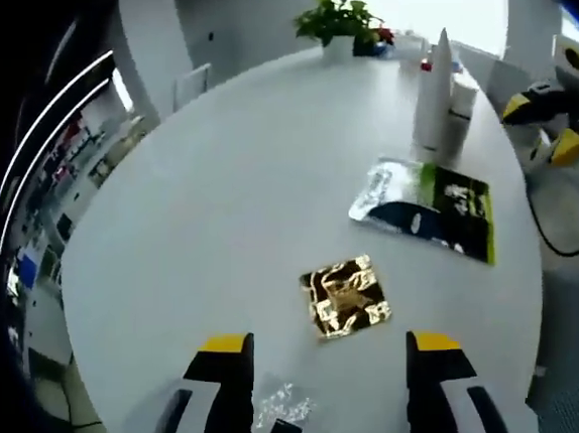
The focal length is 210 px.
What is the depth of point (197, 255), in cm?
21.2
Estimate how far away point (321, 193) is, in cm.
23.4
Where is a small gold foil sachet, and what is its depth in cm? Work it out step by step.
Pixel: (347, 304)
Opposite edges: (309, 310), (380, 285)
Size in the image = sqrt((380 - 309)^2 + (310 - 285)^2) = 75 px
Actual size: about 6.1 cm
Depth = focal length * actual size / size in the image = 210 * 6.1 / 75 = 17.1 cm
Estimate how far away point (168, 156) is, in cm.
37.7
